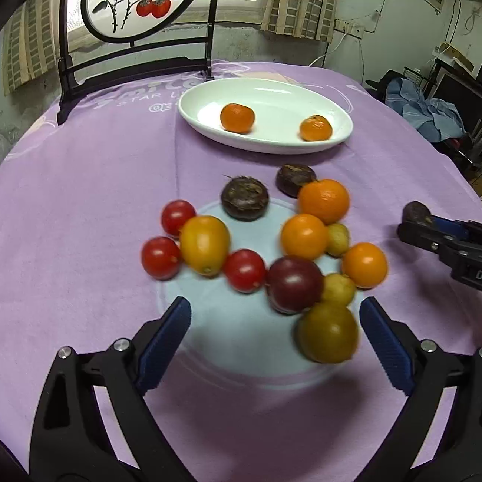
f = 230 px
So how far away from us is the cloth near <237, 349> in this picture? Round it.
It's roughly 13 cm from the lens.
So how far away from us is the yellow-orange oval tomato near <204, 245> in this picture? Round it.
It's roughly 14 cm from the lens.
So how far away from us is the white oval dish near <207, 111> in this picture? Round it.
It's roughly 29 cm from the lens.
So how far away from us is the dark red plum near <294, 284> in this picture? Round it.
It's roughly 13 cm from the lens.
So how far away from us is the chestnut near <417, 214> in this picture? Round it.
It's roughly 17 cm from the lens.
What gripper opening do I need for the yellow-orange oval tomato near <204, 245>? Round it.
4 cm, roughly.
